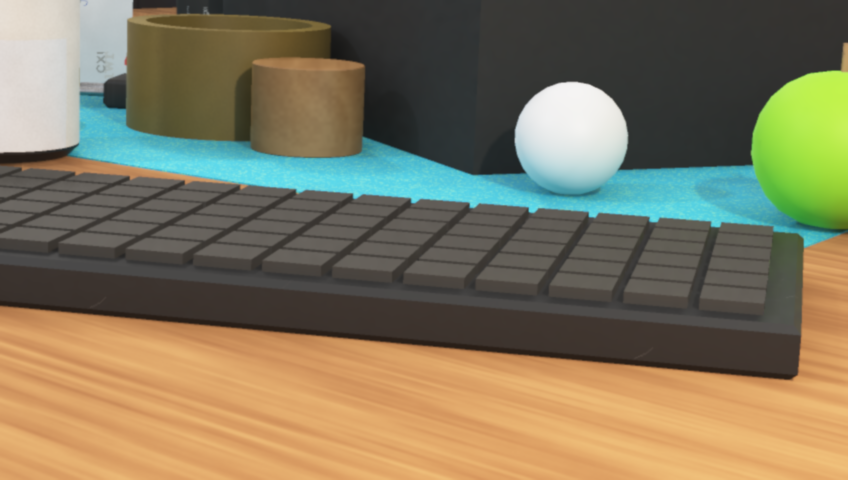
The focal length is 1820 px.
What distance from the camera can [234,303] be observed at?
0.47 m

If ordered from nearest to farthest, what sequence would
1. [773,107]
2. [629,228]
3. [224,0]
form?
[629,228], [773,107], [224,0]

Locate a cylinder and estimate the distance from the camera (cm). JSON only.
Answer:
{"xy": [307, 107], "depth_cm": 75.8}

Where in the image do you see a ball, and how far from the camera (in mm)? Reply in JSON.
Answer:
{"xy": [571, 138], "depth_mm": 675}

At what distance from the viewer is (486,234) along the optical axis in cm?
52.7

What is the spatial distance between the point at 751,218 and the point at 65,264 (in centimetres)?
28.3

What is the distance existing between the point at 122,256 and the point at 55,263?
18 mm

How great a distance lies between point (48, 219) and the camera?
1.710ft

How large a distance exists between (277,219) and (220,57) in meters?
0.27

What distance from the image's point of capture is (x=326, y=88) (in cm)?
75.8

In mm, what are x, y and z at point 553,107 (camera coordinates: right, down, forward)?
(48, -49, 680)

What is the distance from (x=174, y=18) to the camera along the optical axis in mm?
860

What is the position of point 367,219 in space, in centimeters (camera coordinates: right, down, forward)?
(-1.7, -0.6, 54.2)

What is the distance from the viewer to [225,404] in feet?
1.34

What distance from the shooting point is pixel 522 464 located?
0.37 m

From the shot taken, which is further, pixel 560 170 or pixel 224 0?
pixel 224 0

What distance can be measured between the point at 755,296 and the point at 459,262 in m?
0.08

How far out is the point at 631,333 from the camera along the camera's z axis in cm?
45.2

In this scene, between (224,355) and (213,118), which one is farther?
(213,118)
